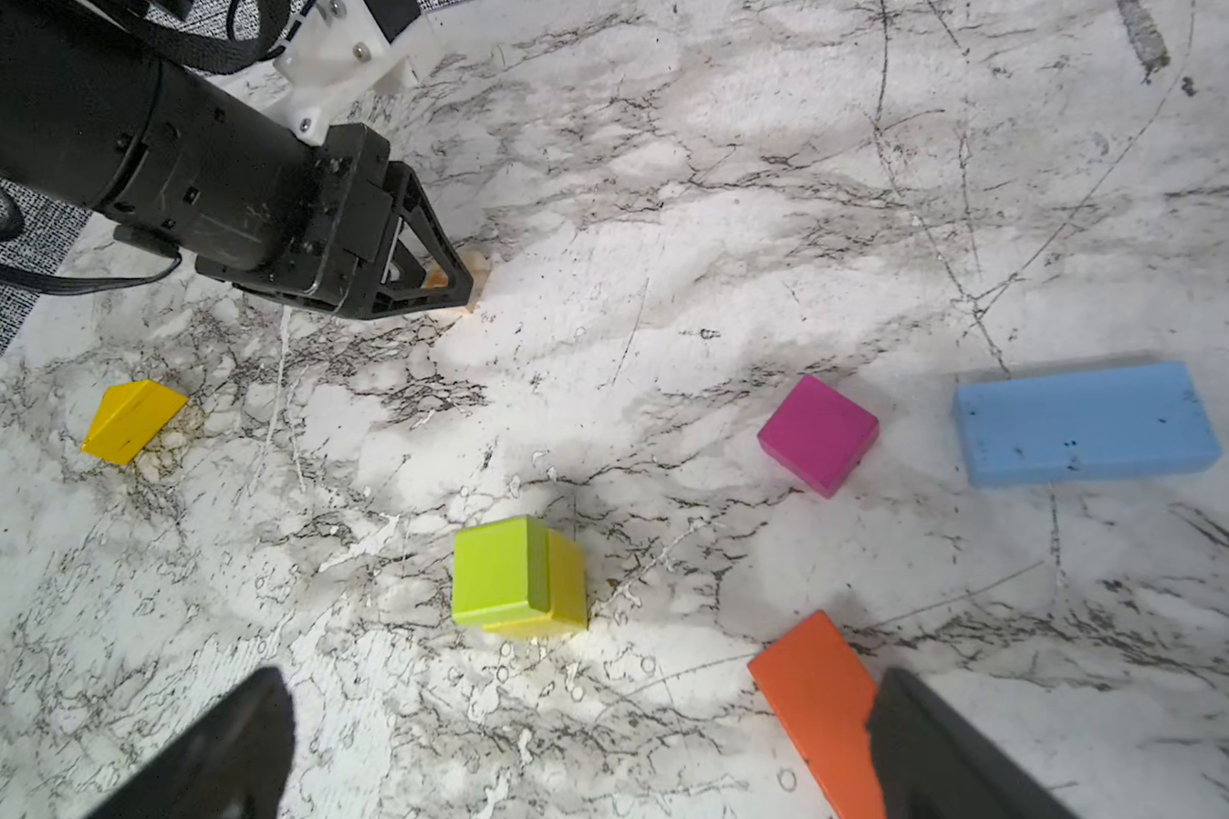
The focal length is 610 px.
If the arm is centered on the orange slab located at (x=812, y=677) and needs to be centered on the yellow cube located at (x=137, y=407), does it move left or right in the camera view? Left.
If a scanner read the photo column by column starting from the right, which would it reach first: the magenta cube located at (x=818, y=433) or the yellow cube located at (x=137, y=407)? The magenta cube.
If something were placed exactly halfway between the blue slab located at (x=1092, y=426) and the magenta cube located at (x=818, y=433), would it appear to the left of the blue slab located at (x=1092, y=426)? Yes.
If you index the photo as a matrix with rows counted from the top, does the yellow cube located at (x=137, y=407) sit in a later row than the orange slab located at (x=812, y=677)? No.
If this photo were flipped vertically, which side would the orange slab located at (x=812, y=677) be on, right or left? Right.
